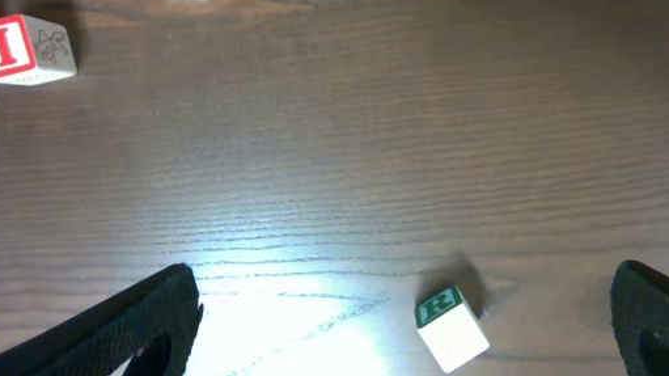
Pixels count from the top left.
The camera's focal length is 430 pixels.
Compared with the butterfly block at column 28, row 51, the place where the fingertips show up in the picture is lower.
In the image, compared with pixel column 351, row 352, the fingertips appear higher.
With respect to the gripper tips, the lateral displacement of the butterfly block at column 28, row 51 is 7.6 inches left.
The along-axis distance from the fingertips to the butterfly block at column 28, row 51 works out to 5.7 inches.
